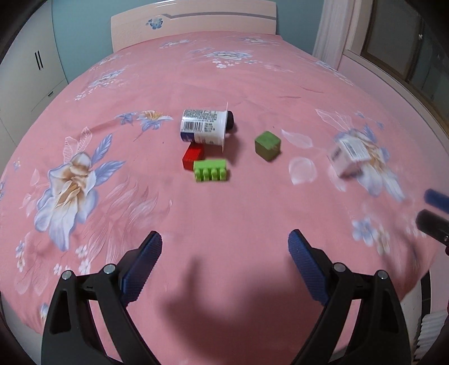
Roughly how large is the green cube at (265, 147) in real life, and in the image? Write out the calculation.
Actual size: about 4.0 cm
Endpoints: (259, 155), (276, 135)
Size in the image = sqrt((276 - 259)^2 + (155 - 135)^2) = 26 px
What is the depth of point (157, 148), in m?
0.263
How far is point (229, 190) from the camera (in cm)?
22.4
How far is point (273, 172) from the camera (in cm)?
24.3
